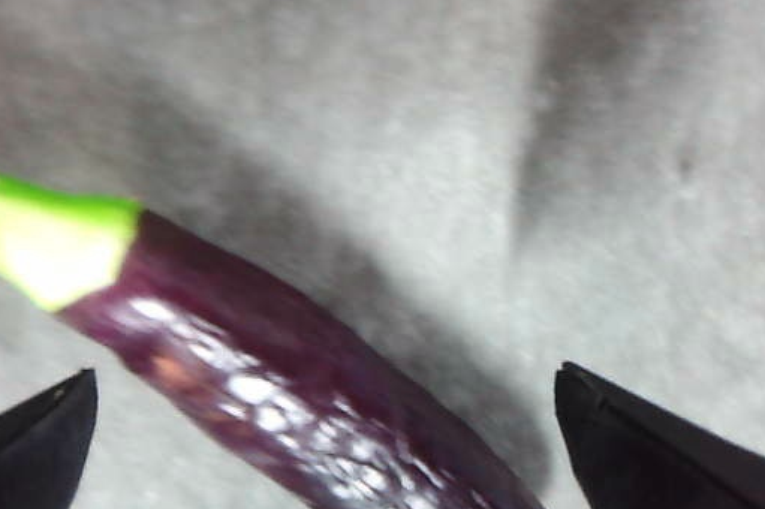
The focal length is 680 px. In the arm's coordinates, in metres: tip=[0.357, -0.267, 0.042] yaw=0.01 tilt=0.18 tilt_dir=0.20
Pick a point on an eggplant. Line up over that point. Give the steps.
Eggplant: at (318, 431)
Going straight down, the gripper lands at: (326, 384)
Error right in the image ≈ -0.002 m
Error up in the image ≈ -0.009 m
Image right, in the arm's axes = (cos(yaw), sin(yaw)) = (cos(0.01), sin(0.01)) = (1.000, 0.010)
Image up, in the arm's axes = (-sin(yaw), cos(yaw)) = (-0.010, 1.000)
Move = error right * image right + error up * image up = -0.002 * (1.000, 0.010) + (-0.009) * (-0.010, 1.000) = (-0.002, -0.009) m
New position = tip + move = (0.357, -0.267) + (-0.002, -0.009) = (0.355, -0.276) m
Distance to move = sqrt((-0.002)^2 + (-0.009)^2) = 0.009 m
Already lined up (within 0.02 m)? 0.009 < 0.02, so yes
